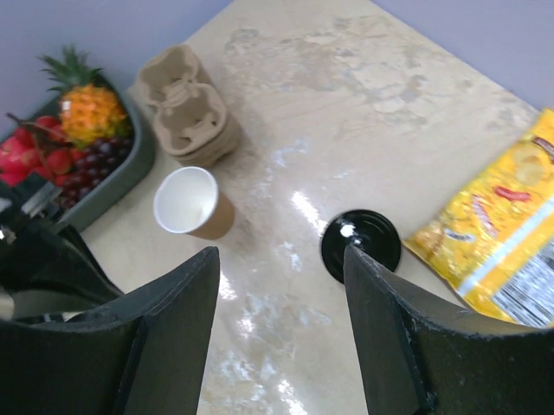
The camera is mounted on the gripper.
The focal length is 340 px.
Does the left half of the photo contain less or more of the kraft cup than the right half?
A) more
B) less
A)
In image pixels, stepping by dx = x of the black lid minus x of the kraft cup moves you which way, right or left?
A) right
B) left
A)
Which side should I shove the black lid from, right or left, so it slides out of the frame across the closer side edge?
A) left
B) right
A)
